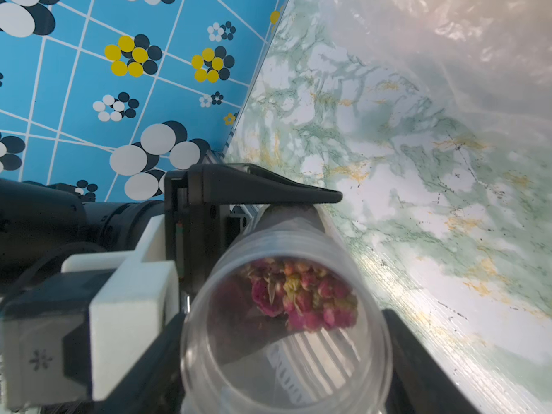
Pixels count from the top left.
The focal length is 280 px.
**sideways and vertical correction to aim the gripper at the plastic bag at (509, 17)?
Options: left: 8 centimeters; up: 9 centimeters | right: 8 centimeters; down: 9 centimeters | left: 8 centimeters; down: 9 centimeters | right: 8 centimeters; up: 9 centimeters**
right: 8 centimeters; up: 9 centimeters

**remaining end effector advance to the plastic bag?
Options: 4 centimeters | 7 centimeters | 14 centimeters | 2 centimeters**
4 centimeters

